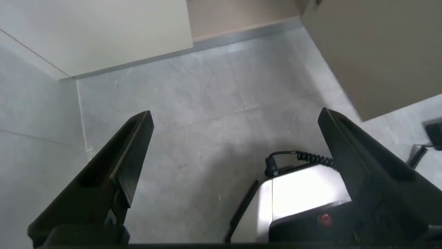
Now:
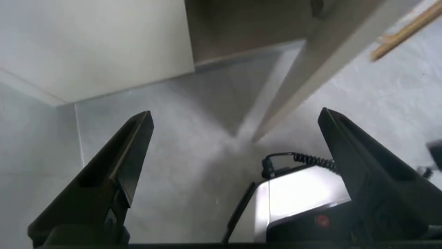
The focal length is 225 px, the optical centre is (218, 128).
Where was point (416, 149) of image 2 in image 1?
[412, 128]
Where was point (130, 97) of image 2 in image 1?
[131, 75]
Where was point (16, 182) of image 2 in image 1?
[21, 144]
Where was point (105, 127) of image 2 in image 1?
[106, 103]
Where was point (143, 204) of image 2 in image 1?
[142, 177]
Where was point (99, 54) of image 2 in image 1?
[99, 23]
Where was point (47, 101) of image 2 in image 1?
[50, 73]
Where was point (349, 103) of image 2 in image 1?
hidden
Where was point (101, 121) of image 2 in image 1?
[103, 97]
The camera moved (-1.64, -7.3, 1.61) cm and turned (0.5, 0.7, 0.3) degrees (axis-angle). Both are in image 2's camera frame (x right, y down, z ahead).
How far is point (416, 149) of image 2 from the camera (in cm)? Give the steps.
In image 1: (412, 128)
Lens distortion: too large to triangulate
Depth: about 78.6 cm
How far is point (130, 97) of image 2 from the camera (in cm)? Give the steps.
In image 1: (131, 75)
Lens distortion: small
Without the rotation = (131, 75) rotated by (-0.5, -0.7, -0.3) degrees = (128, 77)
Disparity in y = 77 - 97 = -20 px
Pixels from centre = 77 - 128 = -51 px
Depth = (focal length * move down - pixels from centre * move ahead) / disparity = (225 * (-7.3) - (-51) * 1.61) / (-20) = (-1642.5 - (-82.11)) / (-20) = -1560.39 / (-20) = 78.0 cm
